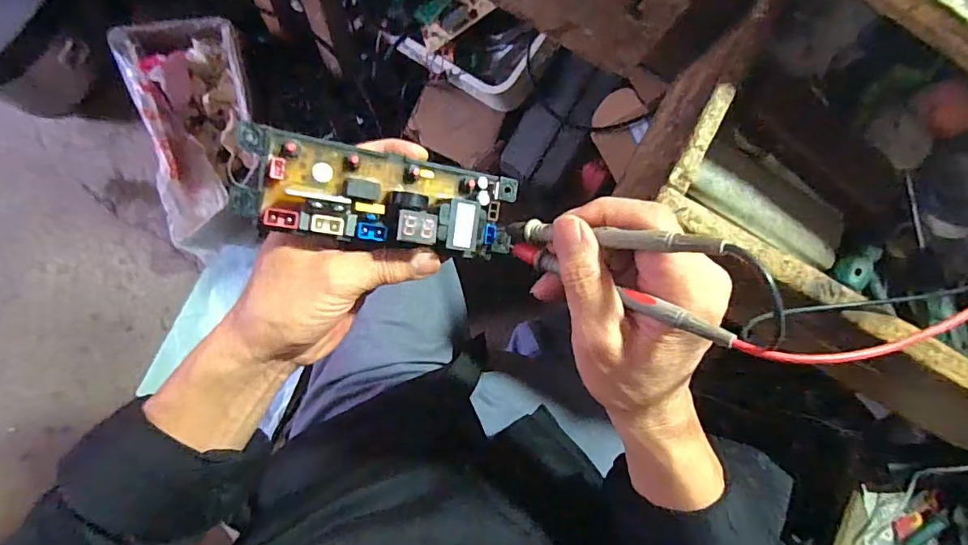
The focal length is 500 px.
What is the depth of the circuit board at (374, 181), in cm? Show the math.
Edges: (232, 183), (510, 242)
True span ~ 16.2 cm
Span in the image = sqrt((510 - 232)**2 + (242 - 183)**2) = 284 px
Distance = focal length * true span / span in the image = 500 * 16.2 / 284 = 28.5 cm
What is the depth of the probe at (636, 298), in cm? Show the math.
Edges: (512, 248), (733, 341)
True span ~ 12.1 cm
Span in the image = sqrt((733 - 512)**2 + (341 - 248)**2) = 240 px
Distance = focal length * true span / span in the image = 500 * 12.1 / 240 = 25.2 cm
